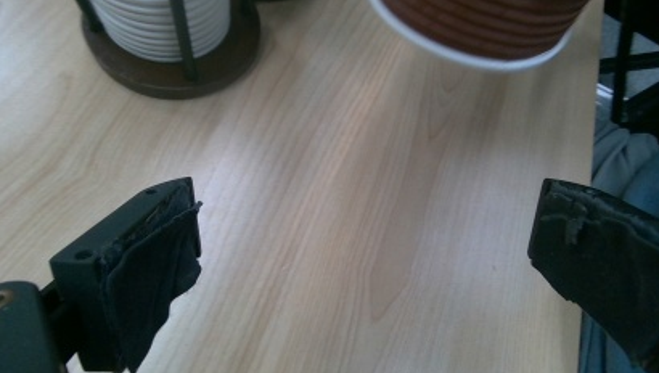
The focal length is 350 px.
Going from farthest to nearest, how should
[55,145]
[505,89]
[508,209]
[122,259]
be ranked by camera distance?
[505,89], [508,209], [55,145], [122,259]

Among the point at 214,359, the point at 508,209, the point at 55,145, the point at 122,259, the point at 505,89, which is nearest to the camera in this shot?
the point at 122,259

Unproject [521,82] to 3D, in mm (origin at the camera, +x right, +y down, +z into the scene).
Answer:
(157, -85, 283)

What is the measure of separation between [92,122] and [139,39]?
55 millimetres

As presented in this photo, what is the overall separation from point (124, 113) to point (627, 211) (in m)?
0.231

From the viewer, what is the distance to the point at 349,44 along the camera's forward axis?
26.1 centimetres

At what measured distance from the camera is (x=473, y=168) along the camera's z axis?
0.797 feet

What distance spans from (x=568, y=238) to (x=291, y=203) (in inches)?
5.98

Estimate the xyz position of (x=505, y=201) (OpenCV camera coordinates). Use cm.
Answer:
(12.0, 1.0, 23.8)

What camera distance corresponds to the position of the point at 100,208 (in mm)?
183

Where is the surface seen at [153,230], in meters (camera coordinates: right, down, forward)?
(-0.036, 0.009, 0.070)

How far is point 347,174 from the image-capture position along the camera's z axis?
0.725 ft

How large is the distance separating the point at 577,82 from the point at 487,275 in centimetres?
20.2

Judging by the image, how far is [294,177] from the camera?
8.38 inches

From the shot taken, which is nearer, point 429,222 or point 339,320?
point 339,320

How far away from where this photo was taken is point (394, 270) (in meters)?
0.204

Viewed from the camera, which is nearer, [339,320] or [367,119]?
[339,320]

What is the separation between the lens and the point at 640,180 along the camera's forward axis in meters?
0.233

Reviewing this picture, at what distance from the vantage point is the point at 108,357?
6.3 cm

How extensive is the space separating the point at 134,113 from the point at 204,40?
2.37 inches

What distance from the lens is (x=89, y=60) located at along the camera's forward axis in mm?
213

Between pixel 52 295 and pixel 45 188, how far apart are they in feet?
0.527

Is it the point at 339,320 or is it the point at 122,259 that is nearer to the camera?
the point at 122,259
